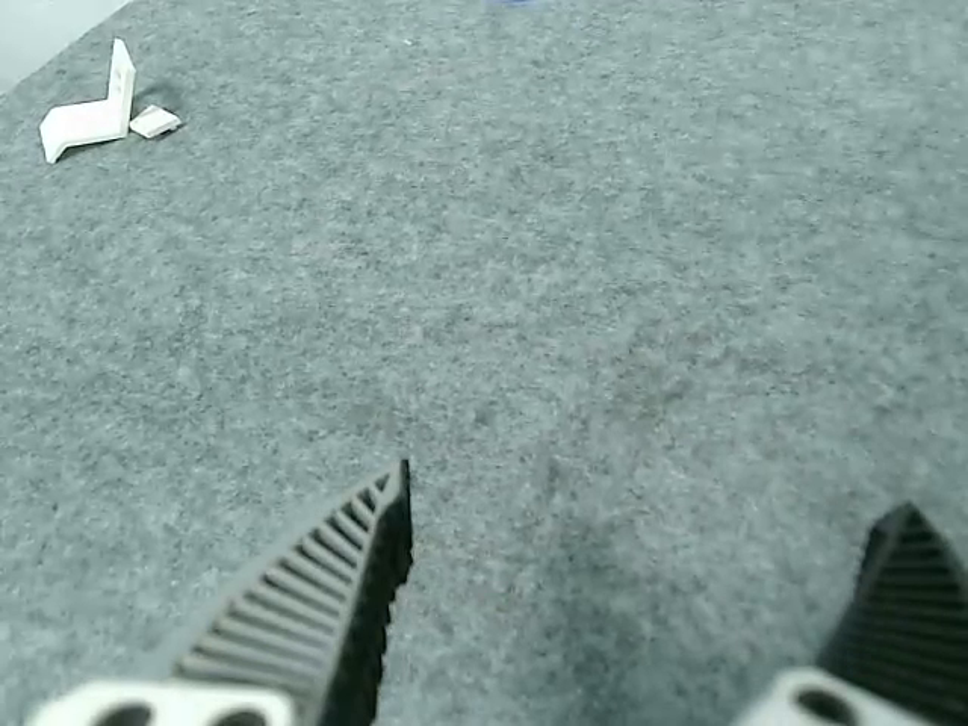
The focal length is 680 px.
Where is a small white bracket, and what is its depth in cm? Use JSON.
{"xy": [83, 123], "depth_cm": 32.8}
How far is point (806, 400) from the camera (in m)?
0.206
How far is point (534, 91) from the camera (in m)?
0.315
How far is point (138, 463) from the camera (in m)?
0.219
